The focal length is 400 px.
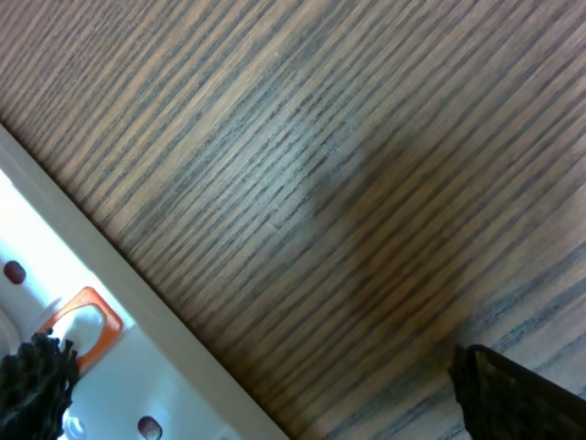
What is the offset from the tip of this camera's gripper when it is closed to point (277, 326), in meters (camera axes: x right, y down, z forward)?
(0.001, -0.003, 0.022)

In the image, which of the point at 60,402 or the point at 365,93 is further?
the point at 365,93

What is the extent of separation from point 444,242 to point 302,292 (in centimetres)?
4.1

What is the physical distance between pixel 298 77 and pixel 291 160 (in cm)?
2.3

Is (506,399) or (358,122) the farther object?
(358,122)

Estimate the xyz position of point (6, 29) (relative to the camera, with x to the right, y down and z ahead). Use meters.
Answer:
(-0.096, -0.063, 0.126)

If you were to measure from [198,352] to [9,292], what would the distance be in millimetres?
54

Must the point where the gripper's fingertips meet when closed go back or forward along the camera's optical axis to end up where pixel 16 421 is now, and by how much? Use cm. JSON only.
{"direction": "back", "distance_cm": 2.3}

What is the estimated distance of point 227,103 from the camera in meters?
0.115

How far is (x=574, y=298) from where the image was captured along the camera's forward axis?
105 mm

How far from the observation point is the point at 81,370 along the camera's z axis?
10.0 cm

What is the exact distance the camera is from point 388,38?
10.7 centimetres

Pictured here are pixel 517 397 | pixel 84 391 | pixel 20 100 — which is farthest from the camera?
pixel 20 100

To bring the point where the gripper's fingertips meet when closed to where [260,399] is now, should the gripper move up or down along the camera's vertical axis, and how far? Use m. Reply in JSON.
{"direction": "down", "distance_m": 0.019}

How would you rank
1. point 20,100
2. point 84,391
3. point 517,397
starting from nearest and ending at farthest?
point 517,397, point 84,391, point 20,100

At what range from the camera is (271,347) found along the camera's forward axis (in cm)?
11.7

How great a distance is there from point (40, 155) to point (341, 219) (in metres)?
0.100

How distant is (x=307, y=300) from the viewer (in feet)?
0.377

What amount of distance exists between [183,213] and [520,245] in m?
0.094

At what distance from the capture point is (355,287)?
0.112m

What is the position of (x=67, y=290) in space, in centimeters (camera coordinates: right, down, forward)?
(-6.1, 1.9, 10.3)

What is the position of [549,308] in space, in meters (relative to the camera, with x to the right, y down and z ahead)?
(0.066, 0.023, 0.105)

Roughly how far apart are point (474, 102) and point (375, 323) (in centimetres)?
6.5

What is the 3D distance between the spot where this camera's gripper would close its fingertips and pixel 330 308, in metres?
0.027

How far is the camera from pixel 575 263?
0.341 feet

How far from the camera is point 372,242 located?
4.37 inches

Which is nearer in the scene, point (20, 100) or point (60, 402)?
point (60, 402)
